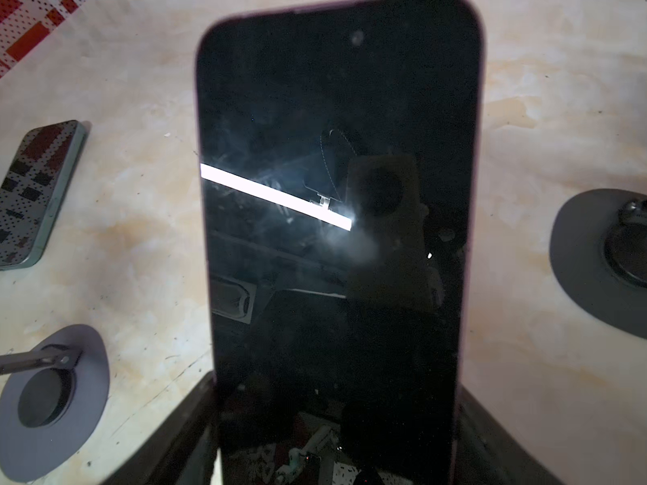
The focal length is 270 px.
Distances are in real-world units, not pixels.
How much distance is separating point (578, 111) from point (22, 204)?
0.469 m

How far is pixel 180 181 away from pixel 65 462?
7.57 inches

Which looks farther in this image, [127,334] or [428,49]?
[127,334]

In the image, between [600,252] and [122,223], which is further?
[122,223]

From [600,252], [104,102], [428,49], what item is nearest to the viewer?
[428,49]

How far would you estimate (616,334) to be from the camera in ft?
0.463

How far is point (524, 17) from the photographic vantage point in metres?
0.232

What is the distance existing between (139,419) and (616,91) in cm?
38.5

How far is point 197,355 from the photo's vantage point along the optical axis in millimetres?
180

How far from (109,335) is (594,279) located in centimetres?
31.2

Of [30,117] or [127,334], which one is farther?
[30,117]

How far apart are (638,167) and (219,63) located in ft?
0.813

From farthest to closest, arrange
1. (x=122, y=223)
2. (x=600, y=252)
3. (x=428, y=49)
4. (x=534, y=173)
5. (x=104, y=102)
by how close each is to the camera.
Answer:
(x=104, y=102), (x=122, y=223), (x=534, y=173), (x=600, y=252), (x=428, y=49)

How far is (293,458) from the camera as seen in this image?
2.58 inches

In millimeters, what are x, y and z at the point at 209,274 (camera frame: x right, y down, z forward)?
(-32, 8, 78)

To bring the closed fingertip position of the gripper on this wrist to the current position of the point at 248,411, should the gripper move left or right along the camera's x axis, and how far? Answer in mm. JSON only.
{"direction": "left", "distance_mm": 22}

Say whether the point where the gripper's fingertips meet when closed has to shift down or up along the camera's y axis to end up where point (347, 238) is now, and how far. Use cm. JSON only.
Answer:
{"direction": "up", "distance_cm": 5.0}

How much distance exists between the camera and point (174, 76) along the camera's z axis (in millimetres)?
296

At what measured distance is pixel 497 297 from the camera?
0.518 ft

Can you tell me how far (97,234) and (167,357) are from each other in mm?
130

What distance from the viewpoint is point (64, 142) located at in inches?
10.71

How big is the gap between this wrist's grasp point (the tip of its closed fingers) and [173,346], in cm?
13.6

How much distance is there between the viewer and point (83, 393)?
185mm

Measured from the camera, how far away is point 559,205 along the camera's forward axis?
0.169 meters

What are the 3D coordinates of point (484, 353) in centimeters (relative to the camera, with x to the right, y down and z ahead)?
(8.9, 5.7, 14.9)

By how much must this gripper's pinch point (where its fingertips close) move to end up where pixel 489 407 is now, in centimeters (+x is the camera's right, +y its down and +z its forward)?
(8.6, 3.1, 4.5)

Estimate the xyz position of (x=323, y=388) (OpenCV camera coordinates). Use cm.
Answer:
(0.0, 3.7, 7.4)
